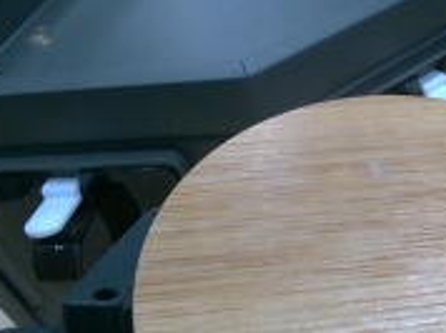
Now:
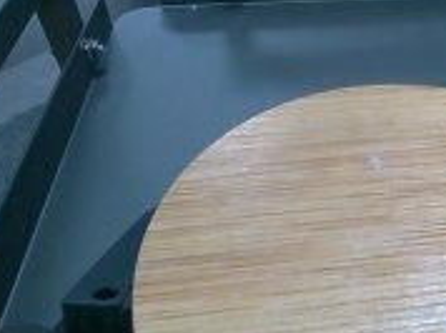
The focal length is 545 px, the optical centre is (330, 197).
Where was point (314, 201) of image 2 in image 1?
moved
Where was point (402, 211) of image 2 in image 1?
moved
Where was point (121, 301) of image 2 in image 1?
on the gripper
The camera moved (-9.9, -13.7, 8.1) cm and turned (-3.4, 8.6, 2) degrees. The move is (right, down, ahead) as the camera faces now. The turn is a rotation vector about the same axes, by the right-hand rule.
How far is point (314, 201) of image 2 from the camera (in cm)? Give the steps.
Match in image 1: it moved, so can't triangulate
Estimated depth ≈ 7.7 cm
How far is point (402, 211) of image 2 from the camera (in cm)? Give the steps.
Match in image 1: it moved, so can't triangulate
Estimated depth ≈ 7.6 cm
